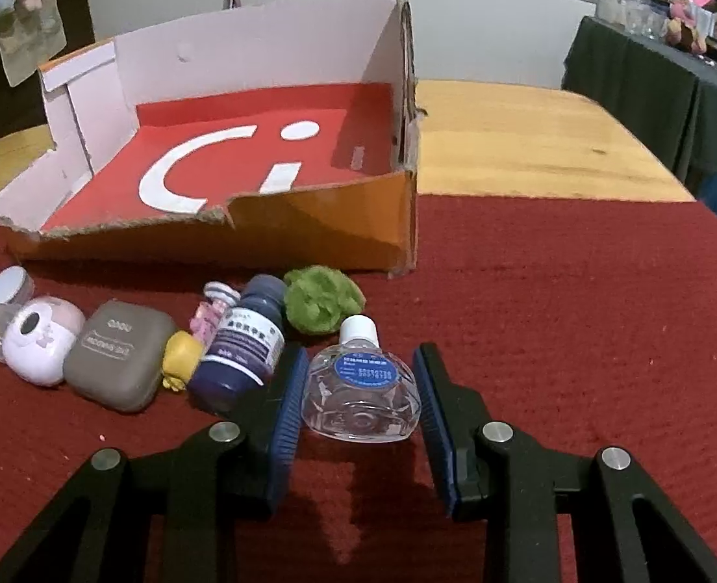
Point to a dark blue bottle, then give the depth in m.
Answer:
(243, 346), 0.137 m

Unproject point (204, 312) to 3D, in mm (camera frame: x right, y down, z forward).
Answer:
(-65, 10, 162)

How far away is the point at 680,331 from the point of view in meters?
0.15

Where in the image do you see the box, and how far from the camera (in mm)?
[296,227], 163 mm

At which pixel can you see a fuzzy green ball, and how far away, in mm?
[322, 297], 154 mm

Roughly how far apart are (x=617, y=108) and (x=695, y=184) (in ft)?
1.02

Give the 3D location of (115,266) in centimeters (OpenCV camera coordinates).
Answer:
(-14.3, -1.2, 20.6)

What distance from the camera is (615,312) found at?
0.17 metres

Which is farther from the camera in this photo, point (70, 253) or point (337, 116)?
point (337, 116)

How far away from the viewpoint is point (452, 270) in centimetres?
19.4

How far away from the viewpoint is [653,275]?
0.18 meters

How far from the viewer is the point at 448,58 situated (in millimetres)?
1138

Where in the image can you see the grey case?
[121, 354]

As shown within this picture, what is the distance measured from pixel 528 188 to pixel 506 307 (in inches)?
4.73

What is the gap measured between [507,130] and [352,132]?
0.14 m

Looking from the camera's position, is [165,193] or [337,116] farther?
[337,116]

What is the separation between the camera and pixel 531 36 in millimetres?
1024

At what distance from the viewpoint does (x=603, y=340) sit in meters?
0.16

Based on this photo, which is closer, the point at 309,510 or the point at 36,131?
the point at 309,510

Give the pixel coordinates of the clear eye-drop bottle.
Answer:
(360,388)

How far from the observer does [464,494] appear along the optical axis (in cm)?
6.5

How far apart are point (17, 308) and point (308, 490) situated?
0.20 metres
